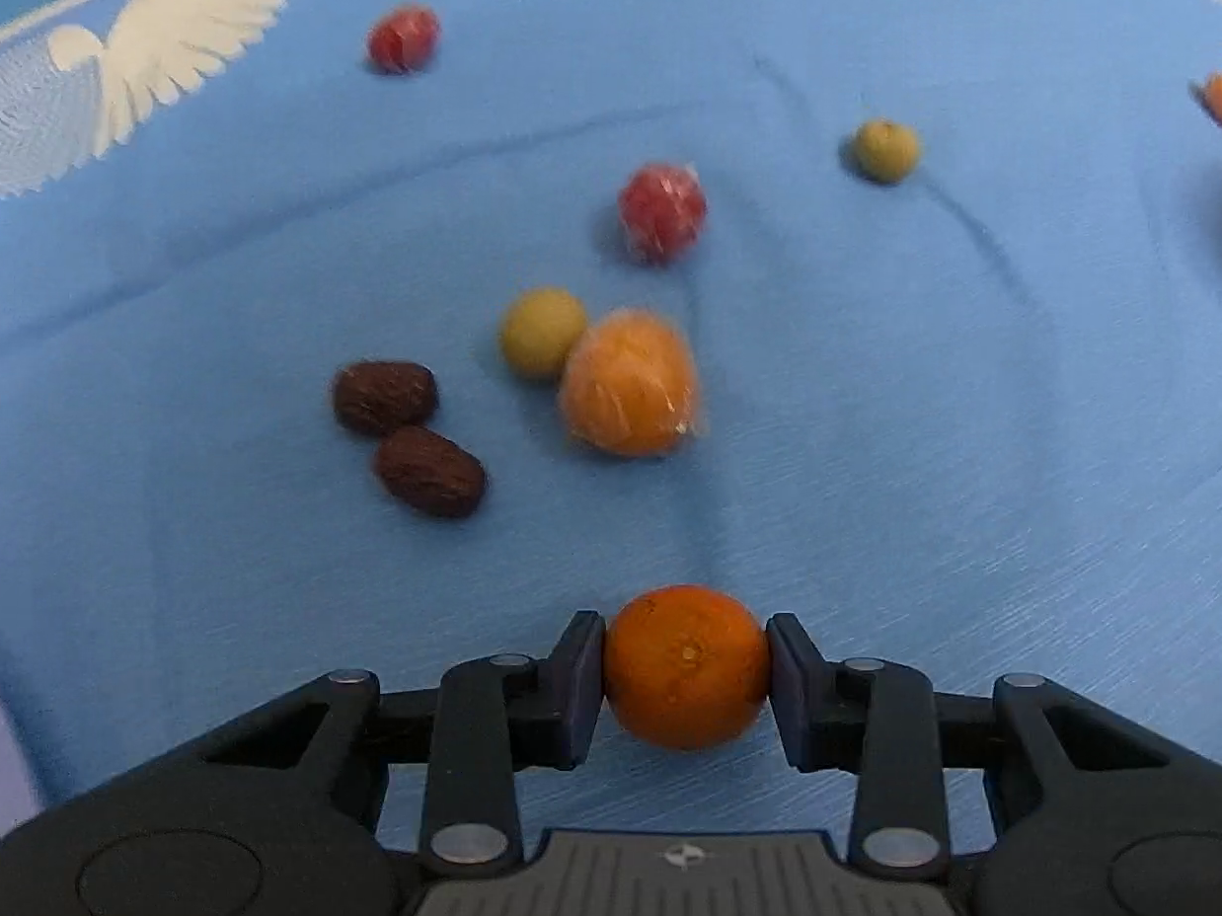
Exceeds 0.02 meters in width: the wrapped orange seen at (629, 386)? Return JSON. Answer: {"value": true}
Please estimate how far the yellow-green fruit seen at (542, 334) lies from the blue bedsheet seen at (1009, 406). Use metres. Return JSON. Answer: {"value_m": 0.141}
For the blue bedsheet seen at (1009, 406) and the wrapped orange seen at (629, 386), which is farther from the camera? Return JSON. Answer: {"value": "blue bedsheet"}
